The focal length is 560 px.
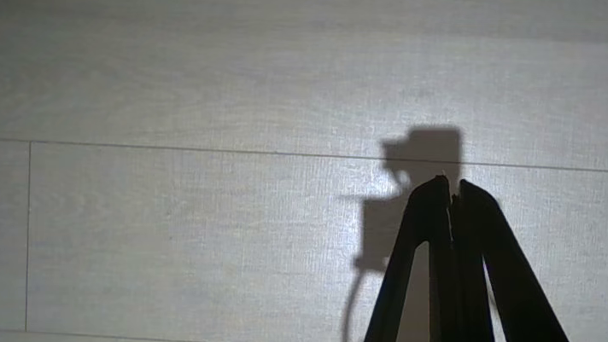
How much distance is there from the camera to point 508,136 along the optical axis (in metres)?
0.536

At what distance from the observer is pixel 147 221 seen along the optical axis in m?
0.606

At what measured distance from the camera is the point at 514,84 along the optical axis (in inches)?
21.12

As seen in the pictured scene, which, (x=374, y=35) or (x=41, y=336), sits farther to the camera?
(x=41, y=336)

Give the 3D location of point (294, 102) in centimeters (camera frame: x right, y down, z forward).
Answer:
(-0.7, -6.8, 57.9)

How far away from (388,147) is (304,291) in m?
0.170

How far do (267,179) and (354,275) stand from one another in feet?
0.433

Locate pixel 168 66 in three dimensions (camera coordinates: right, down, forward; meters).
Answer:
(-0.132, -0.105, 0.605)

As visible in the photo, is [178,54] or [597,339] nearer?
[597,339]

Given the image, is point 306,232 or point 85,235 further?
point 85,235

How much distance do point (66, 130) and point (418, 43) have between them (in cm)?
37.1

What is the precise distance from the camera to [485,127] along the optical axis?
54.1cm

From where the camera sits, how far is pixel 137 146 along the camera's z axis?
0.610 meters

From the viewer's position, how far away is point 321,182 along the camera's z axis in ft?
1.874

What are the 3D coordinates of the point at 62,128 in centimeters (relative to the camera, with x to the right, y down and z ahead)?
(-24.2, -4.2, 62.6)

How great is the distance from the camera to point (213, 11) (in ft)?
1.958

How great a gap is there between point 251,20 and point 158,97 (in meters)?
0.123

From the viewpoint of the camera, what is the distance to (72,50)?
2.050 feet

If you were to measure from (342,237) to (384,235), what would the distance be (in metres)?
0.043

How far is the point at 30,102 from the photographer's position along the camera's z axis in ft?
2.077

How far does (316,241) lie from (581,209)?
27.0 cm
